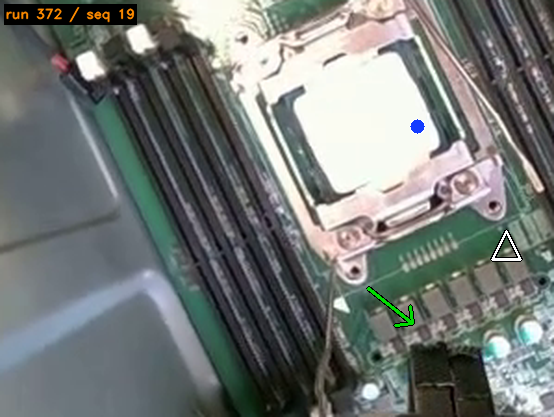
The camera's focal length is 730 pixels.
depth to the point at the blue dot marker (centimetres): 25
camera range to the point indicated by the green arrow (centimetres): 26
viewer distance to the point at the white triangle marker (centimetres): 25
